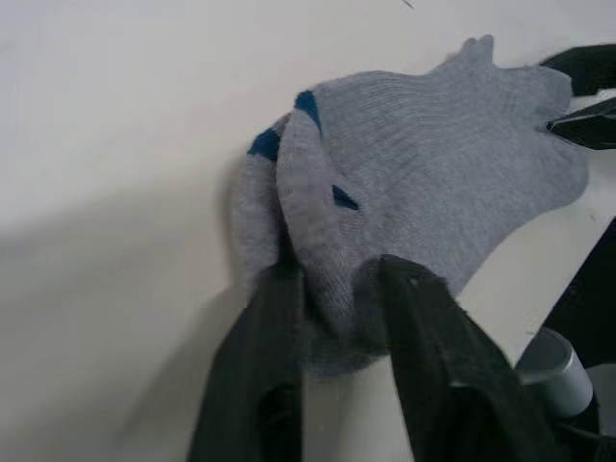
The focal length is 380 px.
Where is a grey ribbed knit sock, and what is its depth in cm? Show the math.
Pixel: (420, 168)
Opposite edges: (326, 82), (476, 269)
Apparent size = sqrt((476 - 326)**2 + (269 - 82)**2) = 240 px
Real size ~ 7.9 cm
Depth = focal length * real size / apparent size = 380 * 7.9 / 240 = 12.5 cm
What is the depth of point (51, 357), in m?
0.078
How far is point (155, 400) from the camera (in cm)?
8.3
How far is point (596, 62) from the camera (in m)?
0.215
